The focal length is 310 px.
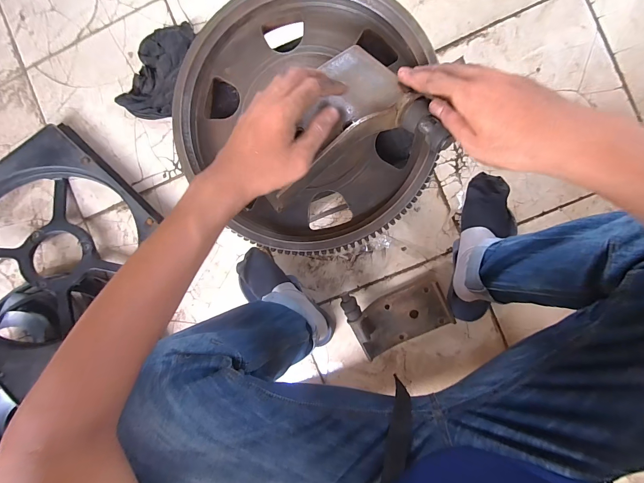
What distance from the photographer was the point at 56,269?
2.567ft

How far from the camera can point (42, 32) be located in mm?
764

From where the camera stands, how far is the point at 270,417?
0.309 metres

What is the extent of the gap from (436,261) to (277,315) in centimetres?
37.0

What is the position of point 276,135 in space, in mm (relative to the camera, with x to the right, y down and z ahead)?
(-39, -91, 266)

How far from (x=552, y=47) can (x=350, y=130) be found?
61.6cm

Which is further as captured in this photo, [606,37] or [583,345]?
[606,37]

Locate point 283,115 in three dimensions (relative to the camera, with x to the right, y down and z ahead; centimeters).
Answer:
(-3.2, -10.7, 26.4)

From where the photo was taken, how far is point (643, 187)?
0.203m

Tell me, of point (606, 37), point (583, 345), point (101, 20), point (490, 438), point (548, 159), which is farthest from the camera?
point (101, 20)

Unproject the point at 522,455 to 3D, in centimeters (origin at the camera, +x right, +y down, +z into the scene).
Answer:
(22.4, 23.8, 34.9)

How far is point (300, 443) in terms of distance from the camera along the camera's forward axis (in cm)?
31.6

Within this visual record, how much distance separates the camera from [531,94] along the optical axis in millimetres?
237

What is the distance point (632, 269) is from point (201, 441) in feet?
1.353

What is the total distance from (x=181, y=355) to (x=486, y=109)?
13.86 inches

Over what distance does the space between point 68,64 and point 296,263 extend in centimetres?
73.7

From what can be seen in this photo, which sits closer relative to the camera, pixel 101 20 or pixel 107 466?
pixel 107 466

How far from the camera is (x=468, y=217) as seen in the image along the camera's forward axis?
2.001ft

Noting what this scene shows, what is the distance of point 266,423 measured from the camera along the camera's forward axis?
0.993ft

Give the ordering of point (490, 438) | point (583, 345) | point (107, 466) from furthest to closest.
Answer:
point (490, 438), point (583, 345), point (107, 466)

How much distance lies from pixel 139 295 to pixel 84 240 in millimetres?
653

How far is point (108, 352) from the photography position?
0.762 feet

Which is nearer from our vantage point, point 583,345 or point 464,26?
point 583,345
